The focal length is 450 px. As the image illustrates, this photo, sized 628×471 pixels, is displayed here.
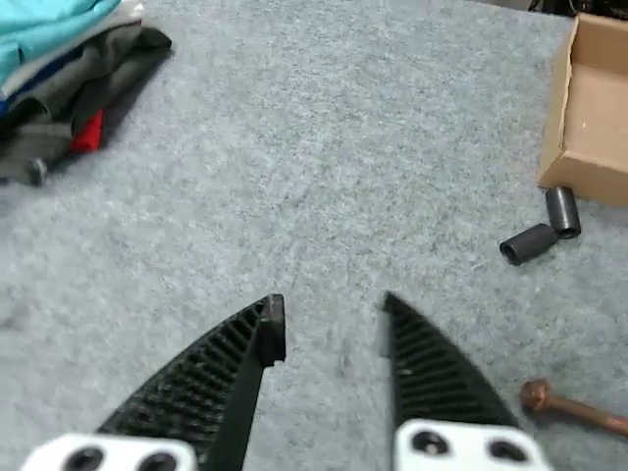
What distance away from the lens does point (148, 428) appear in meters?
0.082

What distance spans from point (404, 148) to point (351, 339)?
0.153m

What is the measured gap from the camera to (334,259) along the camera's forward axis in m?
0.313

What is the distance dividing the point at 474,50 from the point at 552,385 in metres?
0.271

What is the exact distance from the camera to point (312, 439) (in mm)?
266

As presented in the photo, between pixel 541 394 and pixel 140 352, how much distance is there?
243 millimetres

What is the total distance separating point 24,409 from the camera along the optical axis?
0.277 meters

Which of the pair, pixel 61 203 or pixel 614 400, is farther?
pixel 61 203

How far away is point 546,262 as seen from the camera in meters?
0.297

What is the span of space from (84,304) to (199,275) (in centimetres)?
8.0

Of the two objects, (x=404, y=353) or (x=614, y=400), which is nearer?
(x=404, y=353)

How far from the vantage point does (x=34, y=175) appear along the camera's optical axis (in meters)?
0.342

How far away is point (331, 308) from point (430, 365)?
0.664 ft

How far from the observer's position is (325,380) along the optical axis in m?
0.279

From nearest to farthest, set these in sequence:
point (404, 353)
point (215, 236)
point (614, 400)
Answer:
1. point (404, 353)
2. point (614, 400)
3. point (215, 236)

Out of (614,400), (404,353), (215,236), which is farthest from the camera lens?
(215,236)

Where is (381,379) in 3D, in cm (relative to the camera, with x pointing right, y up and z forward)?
(4.9, -9.2, 27.6)

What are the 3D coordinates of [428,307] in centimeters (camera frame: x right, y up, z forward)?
(8.3, -5.0, 29.3)

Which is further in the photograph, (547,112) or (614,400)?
(547,112)

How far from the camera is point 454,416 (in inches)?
3.29

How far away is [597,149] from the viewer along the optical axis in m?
0.330

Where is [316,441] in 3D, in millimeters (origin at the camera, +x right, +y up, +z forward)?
(8, -125, 265)
